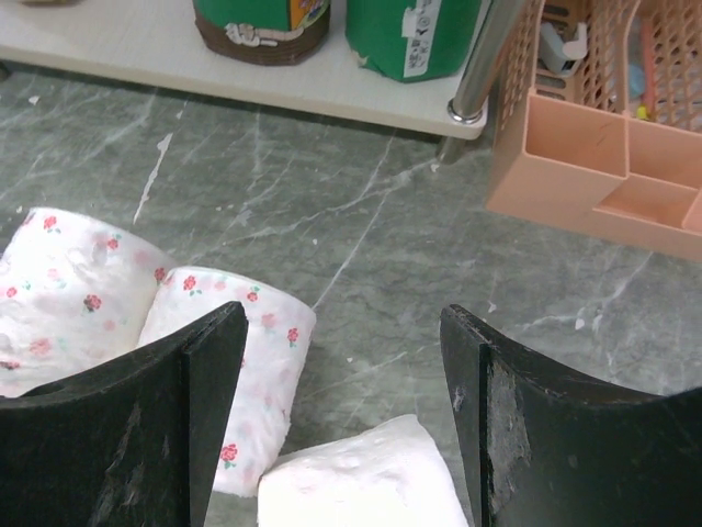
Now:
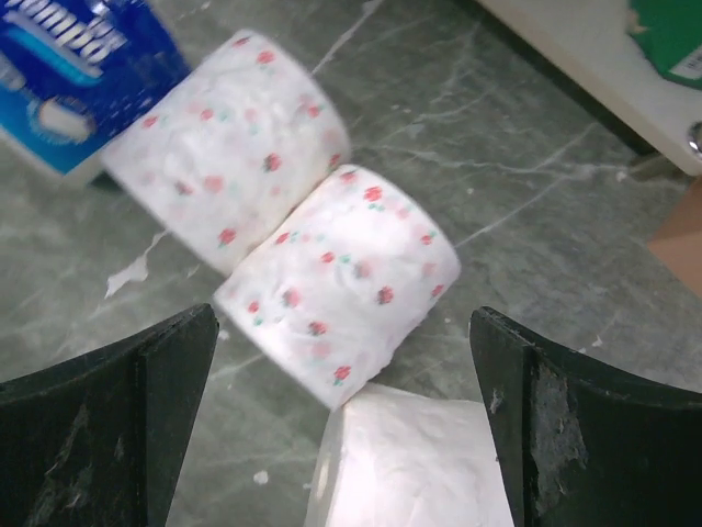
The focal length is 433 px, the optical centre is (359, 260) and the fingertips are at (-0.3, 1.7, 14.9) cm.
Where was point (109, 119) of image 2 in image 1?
out of view
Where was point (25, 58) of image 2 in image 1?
out of view
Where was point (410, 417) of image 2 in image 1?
[325, 462]
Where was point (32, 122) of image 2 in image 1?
out of view
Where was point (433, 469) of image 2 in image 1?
[353, 495]
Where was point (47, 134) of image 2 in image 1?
out of view
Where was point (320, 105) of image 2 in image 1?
[117, 235]
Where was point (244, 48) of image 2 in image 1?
[31, 223]
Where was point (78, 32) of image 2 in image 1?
out of view
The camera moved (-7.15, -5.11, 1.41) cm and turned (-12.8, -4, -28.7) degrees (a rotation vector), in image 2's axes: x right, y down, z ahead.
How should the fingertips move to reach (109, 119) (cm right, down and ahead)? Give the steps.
Match in image 1: out of view, so can't triangulate
Depth by eye: about 25.8 cm
Right of the camera: about -15.1 cm
Down from the camera: about -8.5 cm
Offset = (right, down, depth) - fingertips = (-15.1, -8.5, 25.8) - (-0.3, 1.7, 14.9) = (-14.8, -10.2, 10.9) cm
Between the fingers? no
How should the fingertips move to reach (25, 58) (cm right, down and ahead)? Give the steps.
Match in image 1: out of view, so can't triangulate
Depth by eye: about 22.5 cm
Right of the camera: about -17.6 cm
Down from the camera: about -10.6 cm
Offset = (right, down, depth) - fingertips = (-17.6, -10.6, 22.5) - (-0.3, 1.7, 14.9) = (-17.3, -12.3, 7.6) cm
Between the fingers? no
